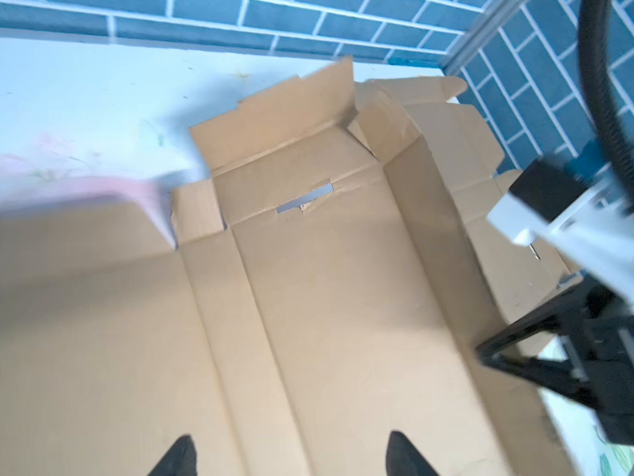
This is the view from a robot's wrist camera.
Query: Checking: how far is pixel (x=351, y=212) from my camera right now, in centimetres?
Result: 31.7 cm
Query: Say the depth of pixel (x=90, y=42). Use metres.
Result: 0.333 m
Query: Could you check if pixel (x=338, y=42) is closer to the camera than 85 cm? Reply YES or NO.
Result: YES
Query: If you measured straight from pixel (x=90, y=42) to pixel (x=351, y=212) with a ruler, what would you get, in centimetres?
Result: 32.8 cm
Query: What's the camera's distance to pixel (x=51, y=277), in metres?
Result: 0.228 m
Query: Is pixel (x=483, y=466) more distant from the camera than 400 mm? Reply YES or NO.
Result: NO
